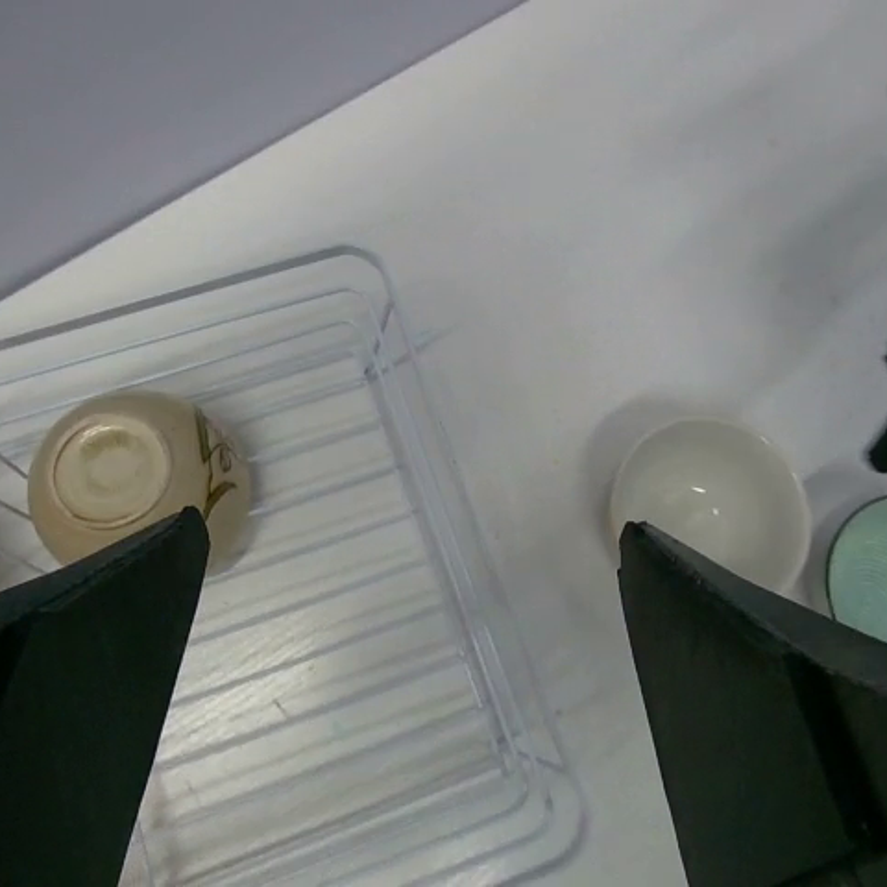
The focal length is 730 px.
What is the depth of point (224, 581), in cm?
42.9
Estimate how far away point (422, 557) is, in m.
0.442
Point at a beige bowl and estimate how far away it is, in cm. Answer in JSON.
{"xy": [135, 457], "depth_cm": 35.7}
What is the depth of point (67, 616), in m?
0.096
